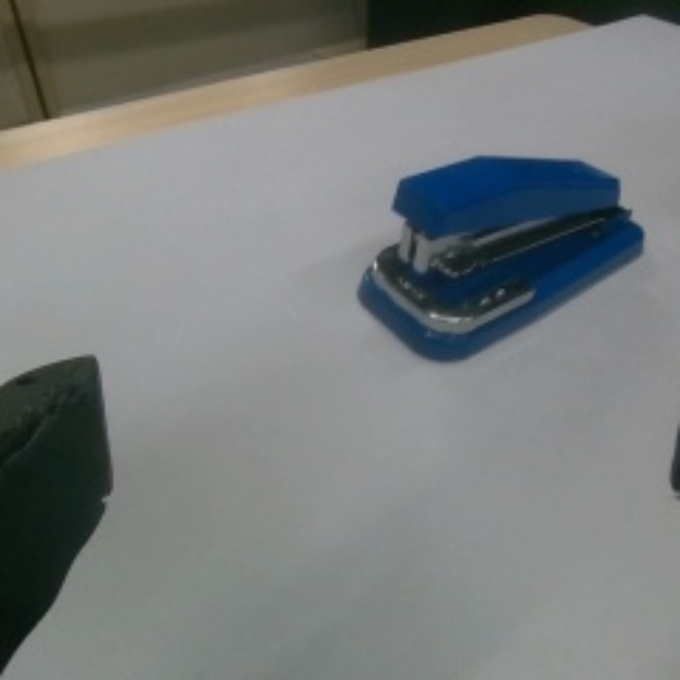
The true length of the stapler @ (522, 233), not its pixel size, is 11.6cm.
Seen from the camera, the stapler @ (522, 233) lies at a depth of 24.6cm.
